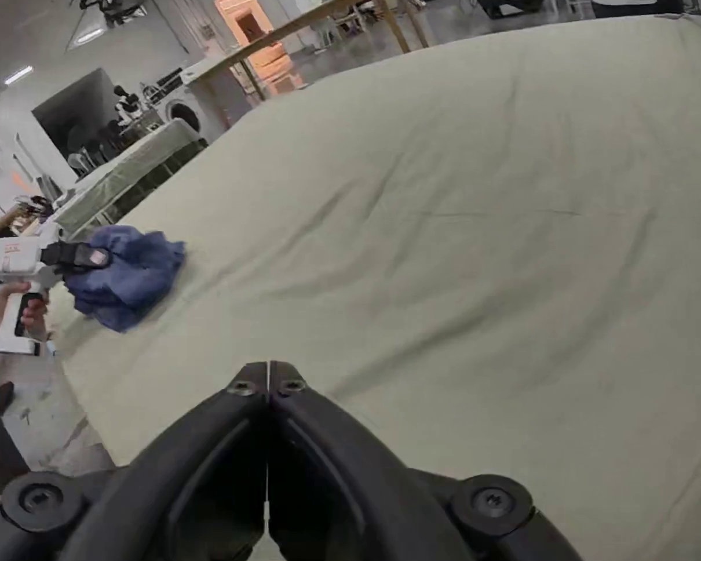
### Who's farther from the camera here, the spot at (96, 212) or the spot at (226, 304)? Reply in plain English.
Of the spot at (96, 212) and the spot at (226, 304), the one farther from the camera is the spot at (96, 212).

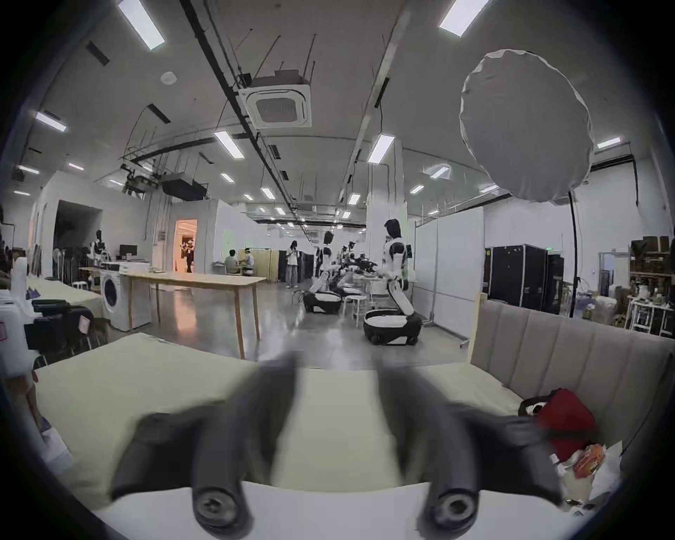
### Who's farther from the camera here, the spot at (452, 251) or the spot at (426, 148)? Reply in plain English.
Of the spot at (452, 251) and the spot at (426, 148), the one farther from the camera is the spot at (426, 148).

